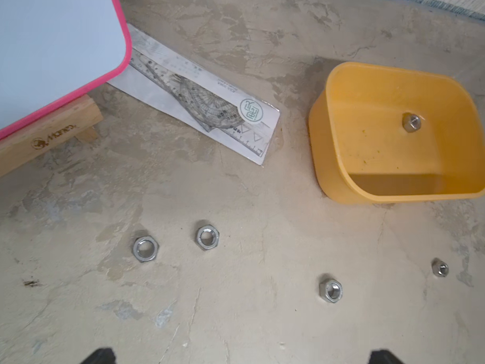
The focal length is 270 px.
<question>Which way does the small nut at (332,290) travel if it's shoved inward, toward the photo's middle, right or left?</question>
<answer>left</answer>
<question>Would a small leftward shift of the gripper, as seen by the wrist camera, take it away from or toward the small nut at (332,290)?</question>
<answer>away from</answer>
